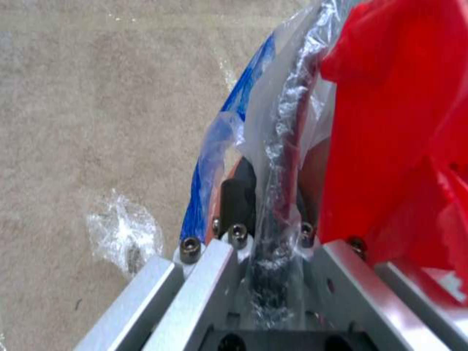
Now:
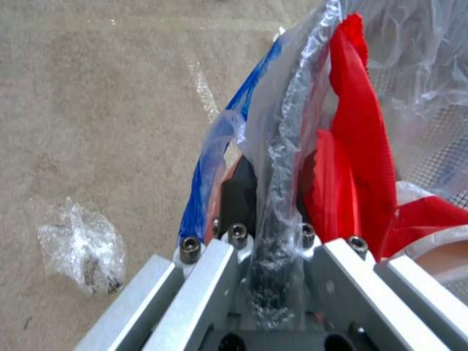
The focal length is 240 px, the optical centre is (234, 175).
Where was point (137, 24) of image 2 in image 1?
[171, 22]
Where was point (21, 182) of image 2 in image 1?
[70, 173]
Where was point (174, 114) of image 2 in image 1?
[206, 111]
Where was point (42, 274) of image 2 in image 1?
[89, 260]
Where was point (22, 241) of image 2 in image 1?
[72, 228]
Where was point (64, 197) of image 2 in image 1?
[107, 189]
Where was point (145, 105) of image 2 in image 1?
[179, 102]
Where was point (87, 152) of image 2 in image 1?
[127, 146]
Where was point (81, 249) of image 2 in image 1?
[126, 238]
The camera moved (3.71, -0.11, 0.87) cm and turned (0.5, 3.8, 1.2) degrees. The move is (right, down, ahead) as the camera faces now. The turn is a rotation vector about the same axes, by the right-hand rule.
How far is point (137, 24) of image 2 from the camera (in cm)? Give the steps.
Match in image 1: (171, 22)
Lens distortion: small, but non-square pixels can throw off triangulation
Depth ~ 65.5 cm
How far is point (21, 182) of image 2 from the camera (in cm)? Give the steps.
Match in image 1: (70, 173)
Lens distortion: small
Corrected for the turn = (70, 173) rotated by (-0.5, -3.8, -1.2) degrees = (46, 179)
Shift in x = 46 - 21 = 25 px
Pixels from centre = 46 - 234 = -188 px
Depth = (focal length * move right - pixels from centre * move ahead) / shift = (240 * 3.71 - (-188) * 0.87) / 25 = (890.4 - (-163.56)) / 25 = 1053.96 / 25 = 42.2 cm
